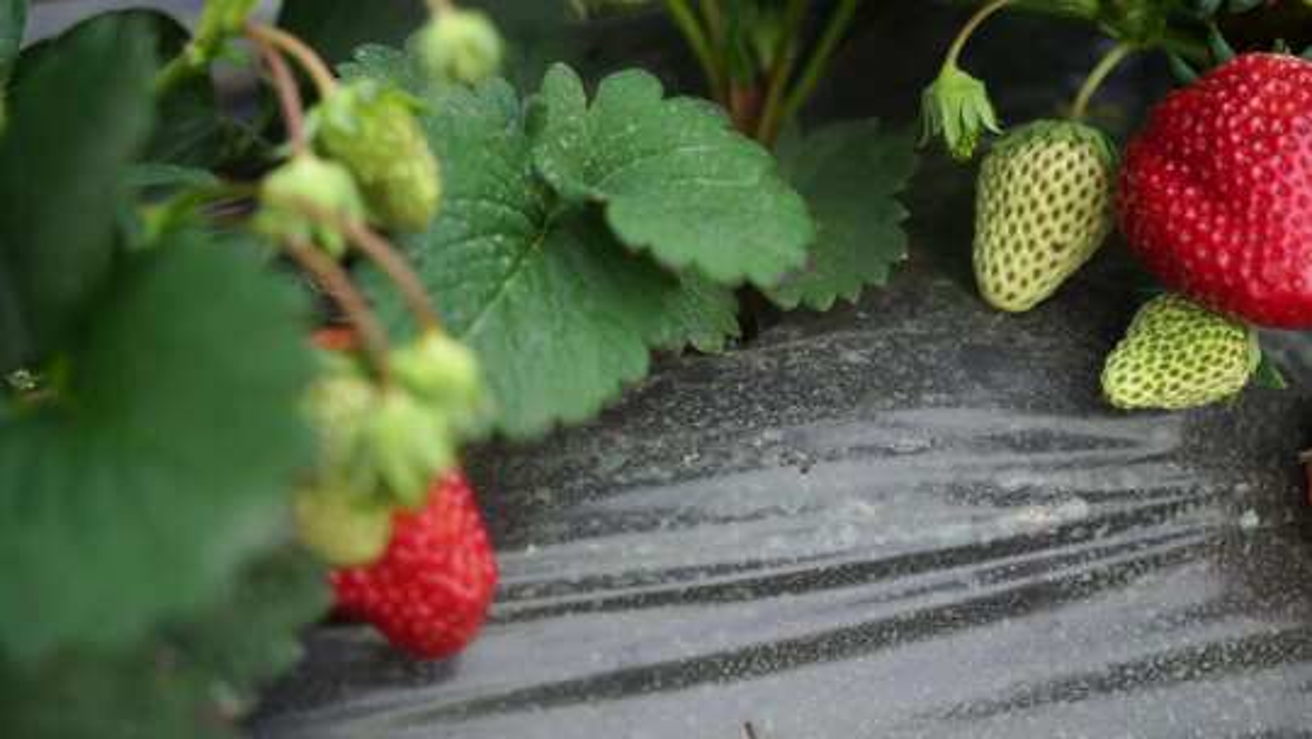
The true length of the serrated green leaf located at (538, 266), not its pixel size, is 6.5 cm.
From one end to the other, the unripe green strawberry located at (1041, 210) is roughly 3.4 cm.
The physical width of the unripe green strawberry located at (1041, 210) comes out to 2.4 cm.
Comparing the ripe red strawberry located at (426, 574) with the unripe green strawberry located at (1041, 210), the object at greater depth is the unripe green strawberry.
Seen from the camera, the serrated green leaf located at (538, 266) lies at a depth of 36.8 cm.
